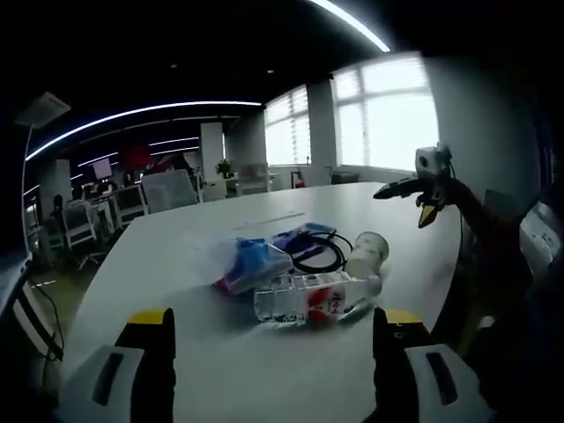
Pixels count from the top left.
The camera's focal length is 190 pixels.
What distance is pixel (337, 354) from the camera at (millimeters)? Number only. 167
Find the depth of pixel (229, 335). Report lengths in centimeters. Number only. 20.4
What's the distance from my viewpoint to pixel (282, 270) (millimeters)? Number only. 243
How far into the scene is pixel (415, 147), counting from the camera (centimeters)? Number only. 178.2
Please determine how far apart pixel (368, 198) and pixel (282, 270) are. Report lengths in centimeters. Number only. 91.4
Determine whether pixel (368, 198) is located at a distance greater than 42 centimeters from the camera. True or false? True
